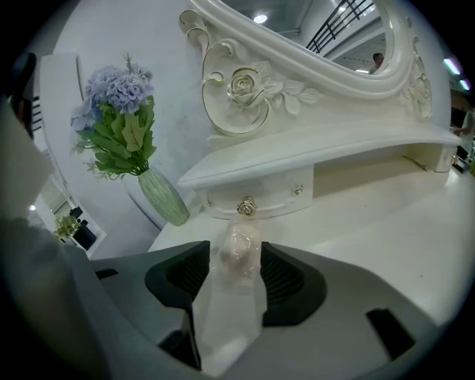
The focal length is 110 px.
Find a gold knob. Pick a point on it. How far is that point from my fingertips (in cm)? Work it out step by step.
Where the fingertips would meet: pixel (231, 239), depth ≈ 10.7 cm
Gold knob: pixel (246, 205), depth ≈ 13.2 cm
Ahead = object depth − fingertip depth = 13.2 − 10.7 = 2.5 cm
Right of the fingertips ≈ 1.8 cm
Down from the fingertips ≈ -3.1 cm
Distance = √(ahead² + right² + down²) = √(2.5² + 1.8² + (-3.1)²) = 4.4 cm
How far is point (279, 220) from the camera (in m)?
0.149
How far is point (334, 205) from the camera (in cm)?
13.0
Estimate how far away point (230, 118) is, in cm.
19.4
